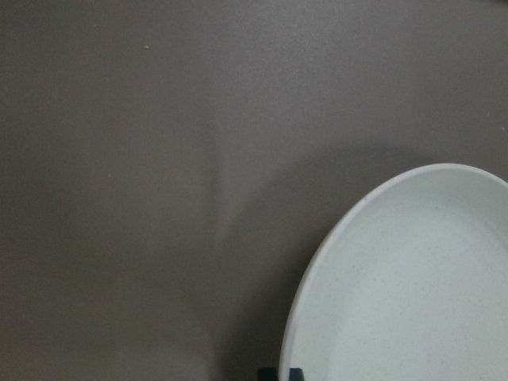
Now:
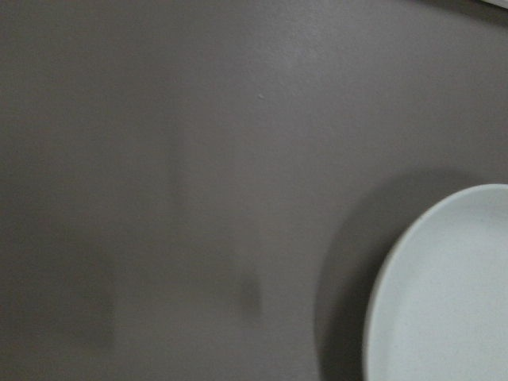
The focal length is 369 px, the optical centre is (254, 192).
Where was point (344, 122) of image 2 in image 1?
[256, 83]
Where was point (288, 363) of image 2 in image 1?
[170, 356]
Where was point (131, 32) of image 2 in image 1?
out of view
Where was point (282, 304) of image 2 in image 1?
[166, 288]
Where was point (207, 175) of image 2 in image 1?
[80, 136]
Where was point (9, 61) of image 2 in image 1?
out of view
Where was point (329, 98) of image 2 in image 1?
[238, 54]
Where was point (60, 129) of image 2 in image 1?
out of view
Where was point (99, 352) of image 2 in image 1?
out of view
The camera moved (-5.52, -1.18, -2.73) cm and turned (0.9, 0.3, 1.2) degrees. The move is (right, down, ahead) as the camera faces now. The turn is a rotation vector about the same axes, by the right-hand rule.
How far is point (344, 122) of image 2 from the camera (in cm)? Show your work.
Same point in image 1: (256, 83)
Lens distortion: small
With the camera's turn undone = (256, 83) rotated by (-0.9, -0.3, -1.2) degrees = (252, 89)
Shift in x = 252 − 344 = -92 px
Pixels from centre = 252 − 254 = -2 px
Depth = (focal length × move right − pixels from centre × move ahead) ÷ shift = (369 × (-5.52) − (-2) × (-2.73)) ÷ (-92) = (-2036.88 − 5.46) ÷ (-92) = -2042.34 ÷ (-92) = 22.2 cm
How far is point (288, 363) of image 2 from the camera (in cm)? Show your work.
Same point in image 1: (170, 356)
Lens distortion: small
With the camera's turn undone = (170, 356) rotated by (-0.9, -0.3, -1.2) degrees = (171, 365)
Shift in x = 171 − 288 = -117 px
Pixels from centre = 171 − 254 = -83 px
Depth = (focal length × move right − pixels from centre × move ahead) ÷ shift = (369 × (-5.52) − (-83) × (-2.73)) ÷ (-117) = (-2036.88 − 226.59) ÷ (-117) = -2263.47 ÷ (-117) = 19.3 cm
